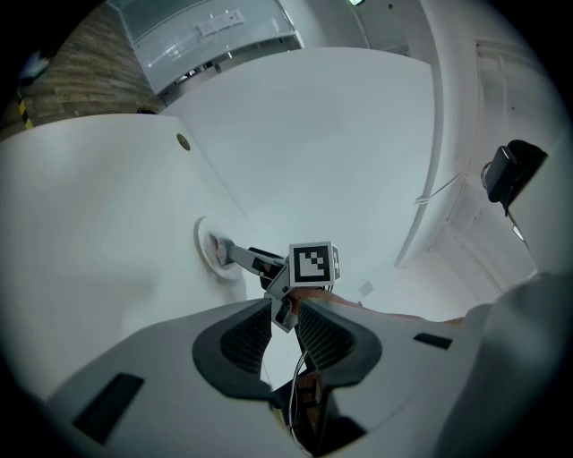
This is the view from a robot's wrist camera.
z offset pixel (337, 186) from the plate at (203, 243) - 396 mm.
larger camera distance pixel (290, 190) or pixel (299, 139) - Pixel (290, 190).
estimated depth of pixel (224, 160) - 452 mm.
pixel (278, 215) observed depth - 667 mm.
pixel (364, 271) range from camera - 1458 mm.
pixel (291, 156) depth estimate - 507 mm.
